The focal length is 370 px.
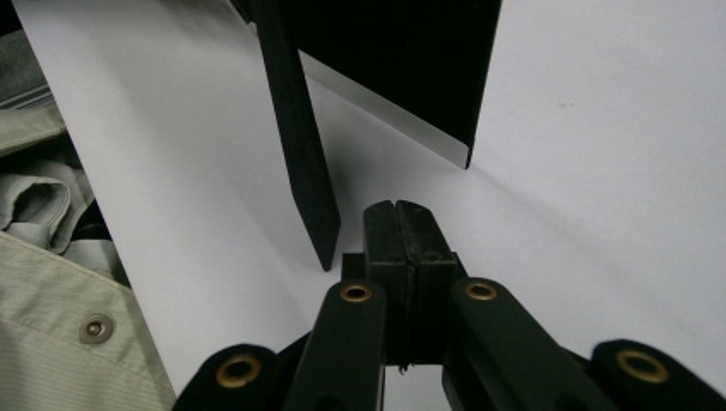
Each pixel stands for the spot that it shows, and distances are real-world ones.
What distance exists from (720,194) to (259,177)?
25.0 centimetres

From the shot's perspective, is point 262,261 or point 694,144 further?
point 694,144

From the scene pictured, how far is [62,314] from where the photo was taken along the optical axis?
223mm

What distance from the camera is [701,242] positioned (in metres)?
0.185

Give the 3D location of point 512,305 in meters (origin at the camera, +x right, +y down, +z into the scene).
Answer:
(0.027, 0.018, 0.067)

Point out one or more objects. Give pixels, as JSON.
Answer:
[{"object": "leg", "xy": [298, 136]}]

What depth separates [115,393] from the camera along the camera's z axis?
0.205 meters

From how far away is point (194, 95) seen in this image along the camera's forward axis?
24.5cm

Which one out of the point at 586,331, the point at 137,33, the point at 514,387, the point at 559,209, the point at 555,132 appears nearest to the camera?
the point at 514,387

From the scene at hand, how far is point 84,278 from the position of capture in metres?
0.237

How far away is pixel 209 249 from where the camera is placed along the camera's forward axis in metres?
0.193

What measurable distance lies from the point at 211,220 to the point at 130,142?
0.266 feet

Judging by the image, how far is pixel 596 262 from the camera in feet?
0.596

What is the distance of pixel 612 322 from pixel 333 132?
0.568ft

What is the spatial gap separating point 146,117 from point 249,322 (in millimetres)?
154

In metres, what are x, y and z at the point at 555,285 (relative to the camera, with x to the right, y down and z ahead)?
(0.092, 0.038, 0.177)

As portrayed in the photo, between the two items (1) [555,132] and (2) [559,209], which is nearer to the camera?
(2) [559,209]

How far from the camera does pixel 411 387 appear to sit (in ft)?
0.525
